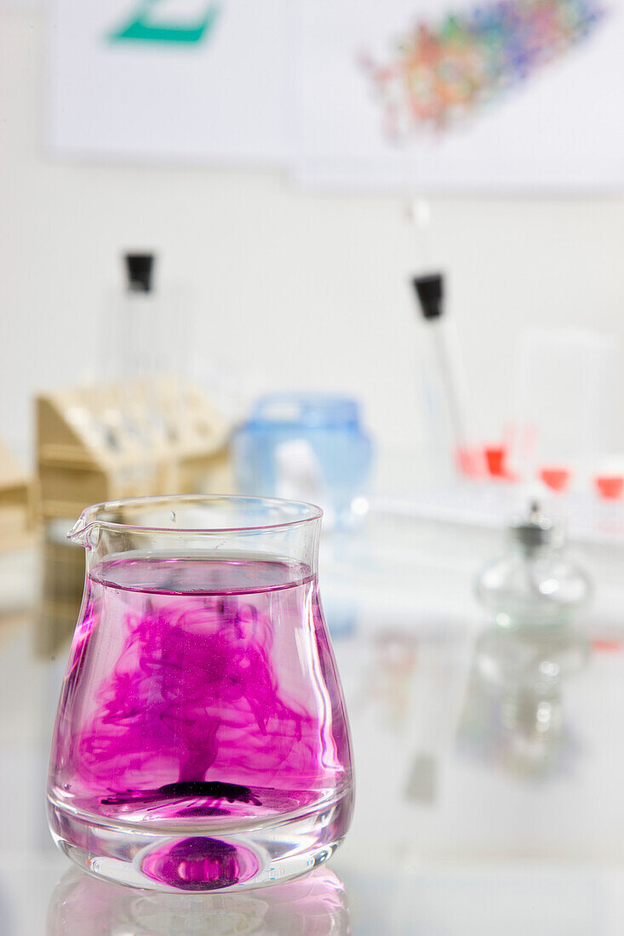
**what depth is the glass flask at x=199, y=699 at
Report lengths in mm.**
411 millimetres.

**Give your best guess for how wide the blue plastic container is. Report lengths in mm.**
75 millimetres.

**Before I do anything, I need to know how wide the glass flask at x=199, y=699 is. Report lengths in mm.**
76 millimetres.

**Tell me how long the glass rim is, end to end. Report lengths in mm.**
73 millimetres.

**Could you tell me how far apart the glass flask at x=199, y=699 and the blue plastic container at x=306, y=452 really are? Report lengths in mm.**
440 millimetres.

